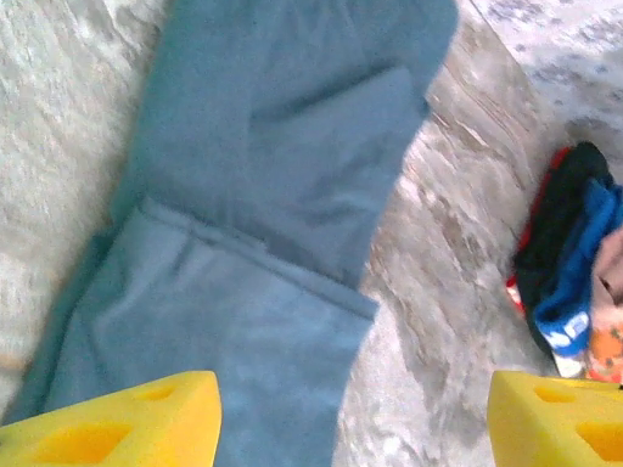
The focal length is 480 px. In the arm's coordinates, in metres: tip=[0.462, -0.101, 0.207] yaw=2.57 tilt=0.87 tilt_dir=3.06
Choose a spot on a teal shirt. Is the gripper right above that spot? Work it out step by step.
Teal shirt: pixel (257, 169)
Going straight down, the gripper lands at: (66, 270)
Error right in the image ≈ 0.103 m
Error up in the image ≈ 0.050 m
Image right, in the arm's axes = (cos(yaw), sin(yaw)) = (cos(2.57), sin(2.57)) = (-0.841, 0.541)
Image up, in the arm's axes = (-sin(yaw), cos(yaw)) = (-0.541, -0.841)
Move = error right × image right + error up × image up = 0.103 × (-0.841, 0.541) + 0.050 × (-0.541, -0.841) = (-0.114, 0.014) m
New position = tip + move = (0.462, -0.101) + (-0.114, 0.014) = (0.348, -0.087) m
Distance to move = √((-0.114)² + 0.014²) = 0.115 m
Lined up (within 0.02 m)? 0.115 ≥ 0.02, so no
